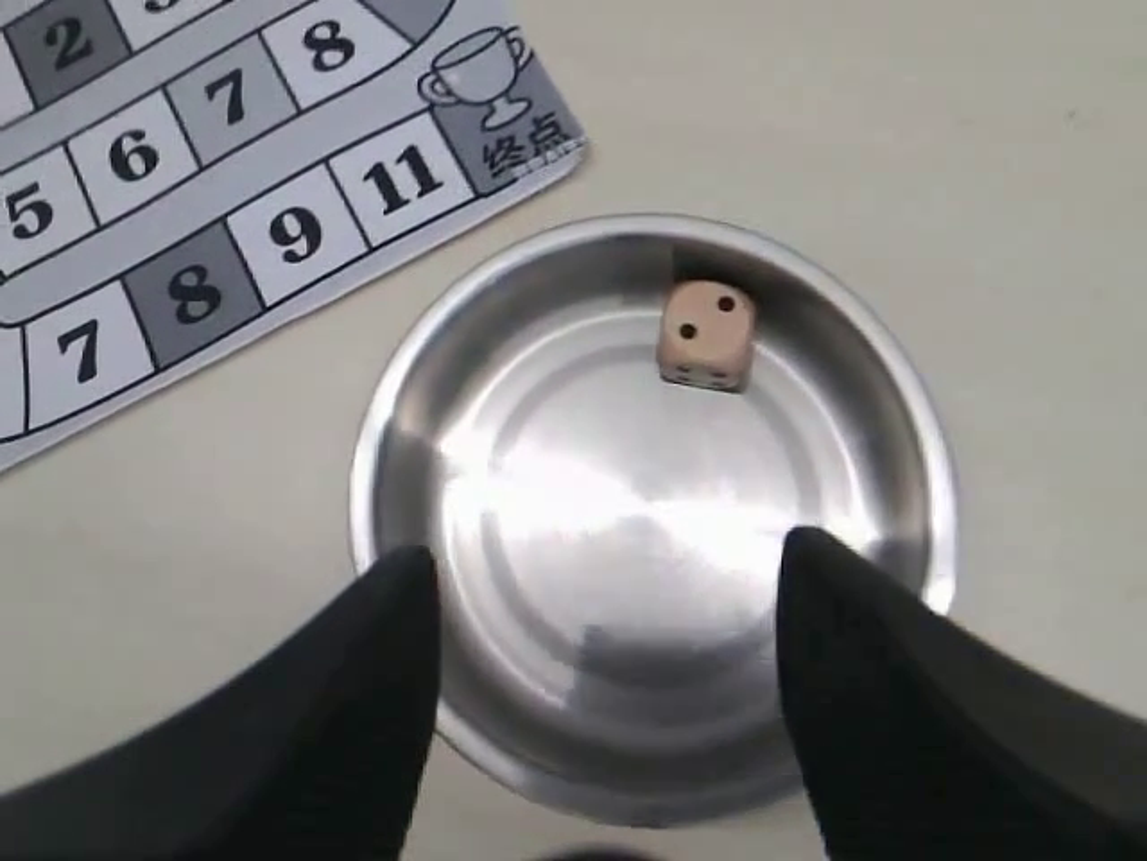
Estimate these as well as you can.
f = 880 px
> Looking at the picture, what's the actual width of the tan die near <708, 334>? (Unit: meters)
0.030 meters.
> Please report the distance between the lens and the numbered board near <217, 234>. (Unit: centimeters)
34.9 centimeters.
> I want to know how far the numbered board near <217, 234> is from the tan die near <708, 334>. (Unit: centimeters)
19.9 centimeters.
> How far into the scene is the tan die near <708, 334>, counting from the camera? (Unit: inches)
11.2 inches.
